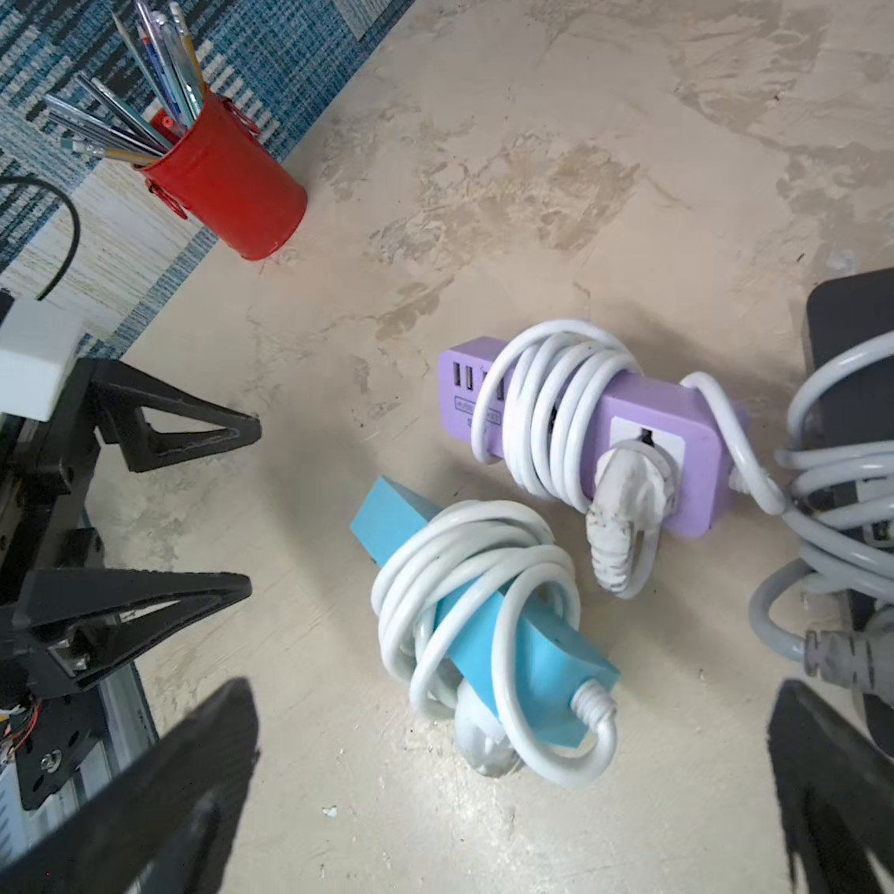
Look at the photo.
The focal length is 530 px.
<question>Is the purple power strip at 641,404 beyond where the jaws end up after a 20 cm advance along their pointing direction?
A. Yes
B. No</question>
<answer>B.</answer>
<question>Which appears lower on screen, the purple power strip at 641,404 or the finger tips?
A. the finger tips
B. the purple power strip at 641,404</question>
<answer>A.</answer>
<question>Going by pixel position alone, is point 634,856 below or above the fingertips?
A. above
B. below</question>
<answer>B.</answer>
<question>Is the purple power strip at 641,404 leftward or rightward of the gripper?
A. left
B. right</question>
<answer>B.</answer>
